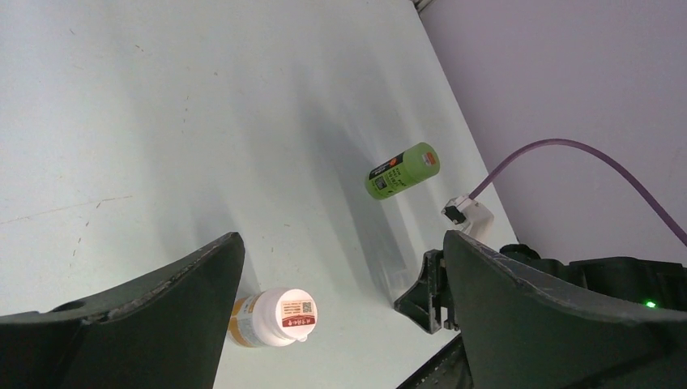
Input: How wide do my fingers need to spread to hold the green bottle, in cm? Number only.
Output: 4.5
Input: Can you estimate how long the green bottle is, in cm? Number only.
Output: 11.6
